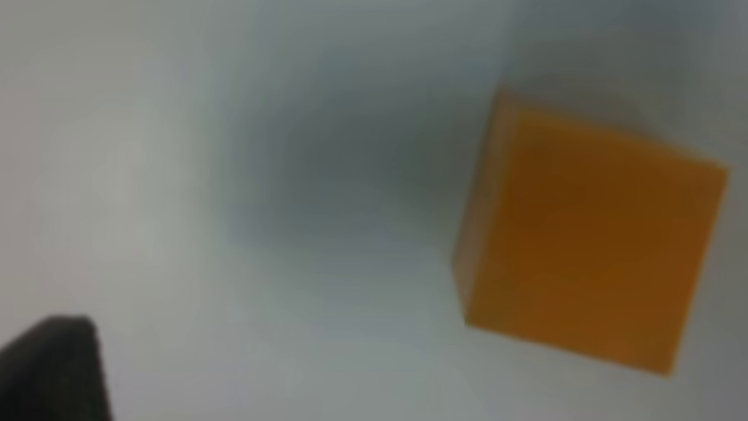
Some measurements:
The sideways correction needed to align the end effector with the orange block is 1 inch to the right.
